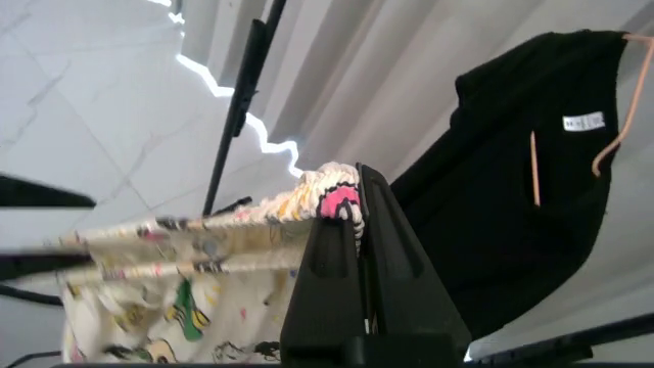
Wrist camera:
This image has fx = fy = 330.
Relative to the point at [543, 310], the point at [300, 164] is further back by 0.38m.
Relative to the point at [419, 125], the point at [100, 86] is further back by 0.28m.
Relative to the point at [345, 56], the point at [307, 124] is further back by 0.23m.
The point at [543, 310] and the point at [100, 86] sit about 1.69m from each other.
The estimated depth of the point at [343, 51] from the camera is 1.03m.
